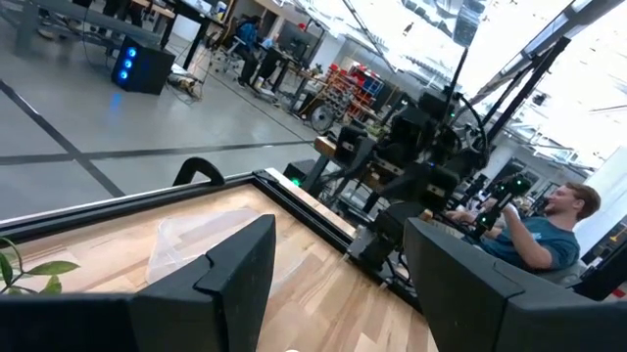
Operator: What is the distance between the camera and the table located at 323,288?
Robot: approximately 0.62 meters
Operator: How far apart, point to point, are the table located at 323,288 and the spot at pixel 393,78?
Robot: approximately 5.07 meters
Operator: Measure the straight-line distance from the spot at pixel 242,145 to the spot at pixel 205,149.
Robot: approximately 0.66 meters
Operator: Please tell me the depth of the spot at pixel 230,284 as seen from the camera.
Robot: approximately 0.07 meters
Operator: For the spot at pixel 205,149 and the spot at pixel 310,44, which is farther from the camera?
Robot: the spot at pixel 310,44
